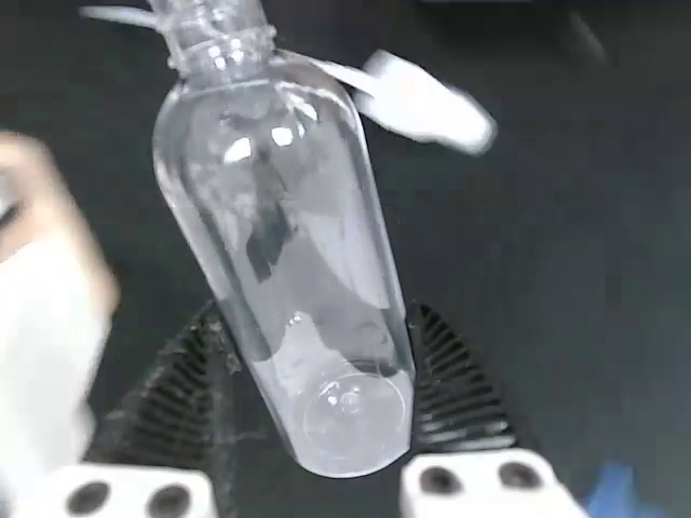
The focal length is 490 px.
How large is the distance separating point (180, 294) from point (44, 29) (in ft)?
0.353

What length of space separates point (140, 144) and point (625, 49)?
203 millimetres

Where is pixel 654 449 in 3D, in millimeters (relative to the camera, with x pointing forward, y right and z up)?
(347, 224, -139)

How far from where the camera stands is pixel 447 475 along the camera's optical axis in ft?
0.259

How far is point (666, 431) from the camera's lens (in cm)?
34.0

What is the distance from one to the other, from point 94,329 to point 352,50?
0.505 ft

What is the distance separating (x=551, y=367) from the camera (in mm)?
284

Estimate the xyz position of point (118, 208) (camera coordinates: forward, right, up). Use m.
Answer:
(0.190, -0.086, 0.017)

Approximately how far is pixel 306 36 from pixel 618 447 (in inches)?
13.21

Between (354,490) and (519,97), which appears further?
(354,490)

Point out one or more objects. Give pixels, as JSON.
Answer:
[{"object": "clear plastic bottle", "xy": [282, 216]}]

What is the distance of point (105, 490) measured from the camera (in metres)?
0.075

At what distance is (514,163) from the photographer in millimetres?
221

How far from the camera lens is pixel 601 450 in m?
0.333

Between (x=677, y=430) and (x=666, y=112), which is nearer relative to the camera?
(x=666, y=112)

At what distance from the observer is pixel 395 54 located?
187 millimetres

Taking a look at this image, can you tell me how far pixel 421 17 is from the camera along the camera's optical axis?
7.25 inches
